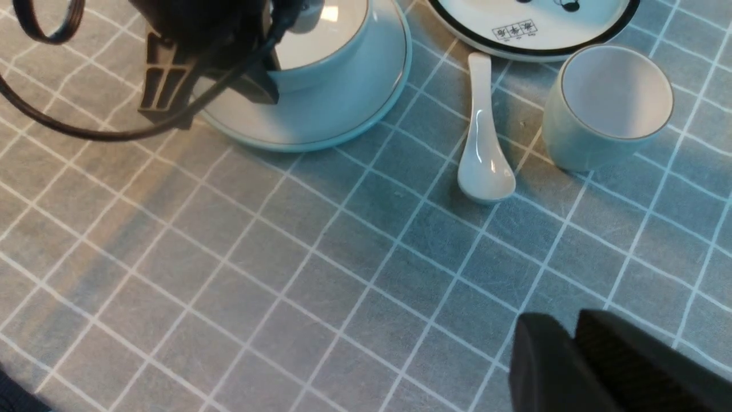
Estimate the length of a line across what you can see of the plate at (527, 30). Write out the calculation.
Physical span ≈ 13.5 cm
Edge pixels: (450, 31), (620, 31)
Span in pixels = 620 - 450 = 170 px
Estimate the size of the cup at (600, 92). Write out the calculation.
Physical span ≈ 7.7 cm
Edge pixels: (585, 47), (622, 158)
Span in pixels = √((622 - 585)² + (158 - 47)²) = 117 px
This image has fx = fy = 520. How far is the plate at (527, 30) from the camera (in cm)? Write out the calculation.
Depth = focal length · physical span / span in pixels = 520 · 13.5 / 170 = 41.3 cm
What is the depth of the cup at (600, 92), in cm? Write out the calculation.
Depth = focal length · physical span / span in pixels = 520 · 7.7 / 117 = 34.2 cm
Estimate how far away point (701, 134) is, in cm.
41.1
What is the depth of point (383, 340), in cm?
34.8
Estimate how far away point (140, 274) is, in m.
0.36
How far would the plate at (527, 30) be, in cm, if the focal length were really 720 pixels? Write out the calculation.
Depth = focal length · physical span / span in pixels = 720 · 13.5 / 170 = 57.2 cm
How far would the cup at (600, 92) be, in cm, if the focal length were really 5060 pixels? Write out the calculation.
Depth = focal length · physical span / span in pixels = 5060 · 7.7 / 117 = 333.0 cm
